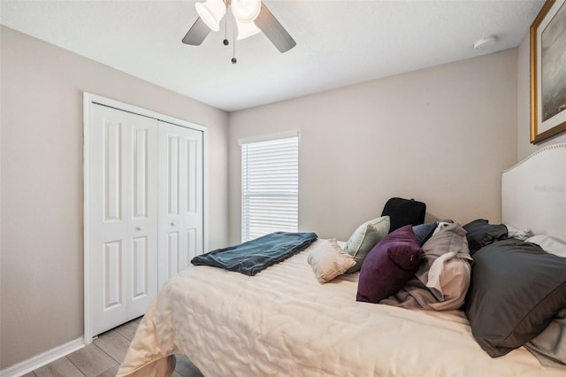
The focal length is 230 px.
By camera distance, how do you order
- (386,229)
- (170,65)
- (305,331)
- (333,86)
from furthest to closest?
(333,86) > (170,65) > (386,229) > (305,331)

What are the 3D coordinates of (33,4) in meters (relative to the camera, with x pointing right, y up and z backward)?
(-1.64, 1.20, -1.50)

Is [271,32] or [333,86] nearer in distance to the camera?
[271,32]

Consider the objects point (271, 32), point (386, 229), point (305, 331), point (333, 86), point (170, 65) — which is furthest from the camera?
point (333, 86)

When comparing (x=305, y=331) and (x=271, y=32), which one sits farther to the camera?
(x=271, y=32)

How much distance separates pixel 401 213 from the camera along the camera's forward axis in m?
2.19

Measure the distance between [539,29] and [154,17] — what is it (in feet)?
8.52

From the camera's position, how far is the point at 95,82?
2.17m

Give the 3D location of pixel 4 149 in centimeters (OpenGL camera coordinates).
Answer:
(-207, 29, -170)

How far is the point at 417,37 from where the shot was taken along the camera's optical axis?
1.82 m

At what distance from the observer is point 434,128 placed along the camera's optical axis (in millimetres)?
2250

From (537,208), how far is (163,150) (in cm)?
328

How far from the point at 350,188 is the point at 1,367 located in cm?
330

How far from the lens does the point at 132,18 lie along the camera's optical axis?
5.28 ft

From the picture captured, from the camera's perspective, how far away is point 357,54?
81.1 inches

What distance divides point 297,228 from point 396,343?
219cm

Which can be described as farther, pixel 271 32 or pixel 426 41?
pixel 426 41

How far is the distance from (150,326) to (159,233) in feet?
4.52

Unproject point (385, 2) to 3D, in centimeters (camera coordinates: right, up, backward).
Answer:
(66, 120, -147)

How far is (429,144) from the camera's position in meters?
2.28

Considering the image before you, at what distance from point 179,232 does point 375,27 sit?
2936 millimetres

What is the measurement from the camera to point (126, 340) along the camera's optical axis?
2.12 meters

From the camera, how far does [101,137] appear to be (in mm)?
2201
